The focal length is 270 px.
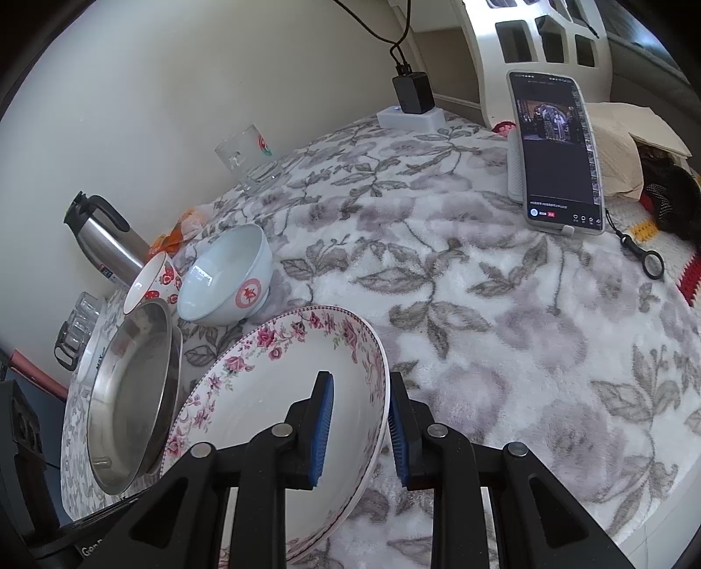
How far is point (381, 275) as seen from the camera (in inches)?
8.44

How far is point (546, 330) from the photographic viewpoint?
5.58 inches

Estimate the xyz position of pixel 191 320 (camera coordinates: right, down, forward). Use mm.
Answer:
(-139, 10, 199)

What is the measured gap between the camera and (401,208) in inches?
9.89

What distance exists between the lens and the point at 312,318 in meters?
0.185

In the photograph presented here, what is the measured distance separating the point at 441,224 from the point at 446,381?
0.449 feet

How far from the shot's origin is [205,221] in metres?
0.449

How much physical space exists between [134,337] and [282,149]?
48.2 cm

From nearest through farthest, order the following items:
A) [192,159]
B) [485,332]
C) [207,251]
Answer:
1. [485,332]
2. [207,251]
3. [192,159]

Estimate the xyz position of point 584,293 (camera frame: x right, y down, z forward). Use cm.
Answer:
(16.3, -1.1, 14.0)

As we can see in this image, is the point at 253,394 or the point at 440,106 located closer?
the point at 253,394

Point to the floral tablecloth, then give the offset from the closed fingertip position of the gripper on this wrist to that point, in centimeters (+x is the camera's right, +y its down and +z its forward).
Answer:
(504, 315), offset (9.8, -3.2, 3.0)

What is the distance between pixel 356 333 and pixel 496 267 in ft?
0.382

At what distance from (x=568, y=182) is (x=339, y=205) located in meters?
0.232

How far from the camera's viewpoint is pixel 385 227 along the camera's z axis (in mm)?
243

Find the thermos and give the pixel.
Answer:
[105,236]

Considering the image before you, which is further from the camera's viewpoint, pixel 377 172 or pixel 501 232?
pixel 377 172

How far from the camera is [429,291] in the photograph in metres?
0.190

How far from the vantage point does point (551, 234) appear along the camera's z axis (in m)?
0.169
